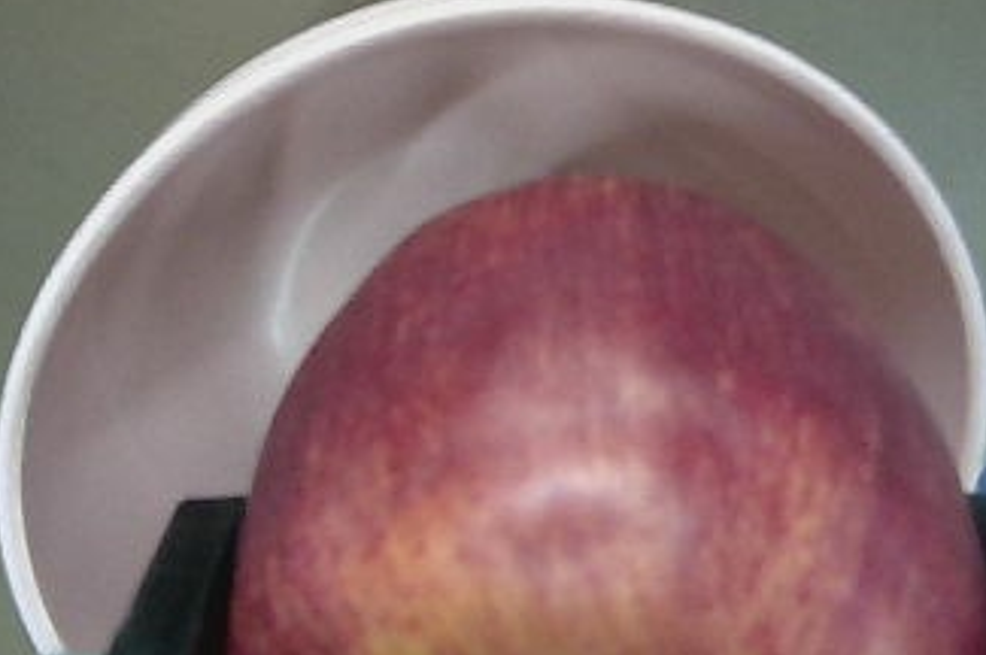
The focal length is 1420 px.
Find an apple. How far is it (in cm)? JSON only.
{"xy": [614, 626], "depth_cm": 10.5}
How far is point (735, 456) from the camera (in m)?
0.11
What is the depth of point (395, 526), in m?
0.11
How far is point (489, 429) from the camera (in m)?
0.11
